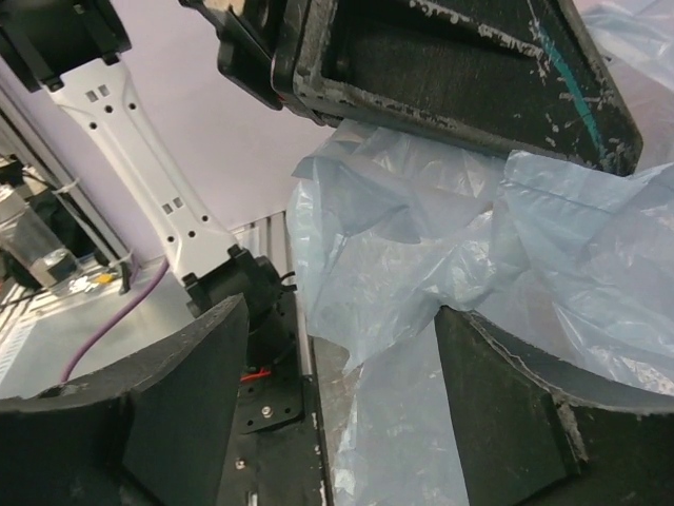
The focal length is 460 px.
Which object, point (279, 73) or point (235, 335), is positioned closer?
point (279, 73)

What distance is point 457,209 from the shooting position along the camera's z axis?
0.382ft

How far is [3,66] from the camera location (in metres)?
0.58

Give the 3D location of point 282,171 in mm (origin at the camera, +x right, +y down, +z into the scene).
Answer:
(-88, -133, 742)

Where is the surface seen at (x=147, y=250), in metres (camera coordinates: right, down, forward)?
(-0.316, -0.005, 0.766)

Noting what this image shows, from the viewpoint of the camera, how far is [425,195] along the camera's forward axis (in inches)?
4.55

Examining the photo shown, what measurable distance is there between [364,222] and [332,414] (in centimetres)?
36.0

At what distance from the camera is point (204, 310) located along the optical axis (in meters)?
0.42

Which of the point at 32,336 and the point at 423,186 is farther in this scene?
the point at 32,336

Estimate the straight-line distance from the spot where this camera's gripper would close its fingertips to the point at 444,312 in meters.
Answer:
0.03

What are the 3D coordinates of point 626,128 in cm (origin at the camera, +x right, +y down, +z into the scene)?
(6.8, -2.9, 10.5)

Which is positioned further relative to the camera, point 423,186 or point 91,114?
point 91,114

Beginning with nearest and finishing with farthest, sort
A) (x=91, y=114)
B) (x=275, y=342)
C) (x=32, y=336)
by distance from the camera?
(x=91, y=114) → (x=275, y=342) → (x=32, y=336)

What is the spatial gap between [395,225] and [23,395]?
0.70 m

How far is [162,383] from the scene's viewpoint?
81 millimetres

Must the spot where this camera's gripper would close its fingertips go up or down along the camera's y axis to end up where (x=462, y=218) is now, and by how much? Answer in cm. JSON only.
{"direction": "up", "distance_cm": 2.6}

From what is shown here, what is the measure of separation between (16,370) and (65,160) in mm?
318

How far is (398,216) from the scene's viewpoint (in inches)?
4.64

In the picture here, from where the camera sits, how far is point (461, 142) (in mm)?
104

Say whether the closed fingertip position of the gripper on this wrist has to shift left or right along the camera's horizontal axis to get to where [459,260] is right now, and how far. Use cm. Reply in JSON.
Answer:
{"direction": "right", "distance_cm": 3.1}

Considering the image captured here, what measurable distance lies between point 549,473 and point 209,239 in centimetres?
38.5

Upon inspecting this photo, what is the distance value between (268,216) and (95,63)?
42.9 cm

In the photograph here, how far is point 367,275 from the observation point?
122 millimetres

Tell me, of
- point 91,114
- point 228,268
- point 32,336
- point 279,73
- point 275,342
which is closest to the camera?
point 279,73

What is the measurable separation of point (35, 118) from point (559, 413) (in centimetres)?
73.6

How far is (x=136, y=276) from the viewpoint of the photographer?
763 millimetres

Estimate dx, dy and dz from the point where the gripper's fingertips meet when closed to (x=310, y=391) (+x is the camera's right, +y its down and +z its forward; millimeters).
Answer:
(-28, 124, 316)
